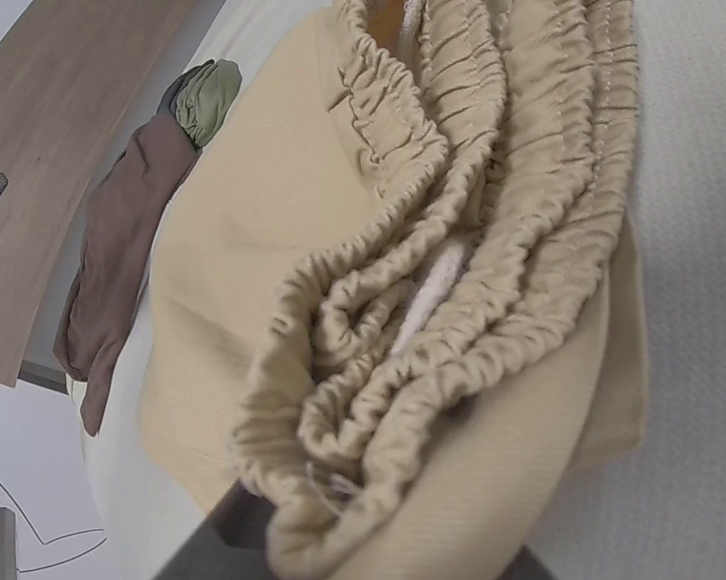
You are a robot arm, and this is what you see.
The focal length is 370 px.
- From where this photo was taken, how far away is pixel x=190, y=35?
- 34.9 in
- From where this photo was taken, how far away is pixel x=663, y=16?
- 3.0 in
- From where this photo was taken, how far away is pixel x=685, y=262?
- 2.7 in
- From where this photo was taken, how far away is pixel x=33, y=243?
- 26.5 in
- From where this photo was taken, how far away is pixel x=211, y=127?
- 15.0 in
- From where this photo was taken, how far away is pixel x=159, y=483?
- 8.8 in
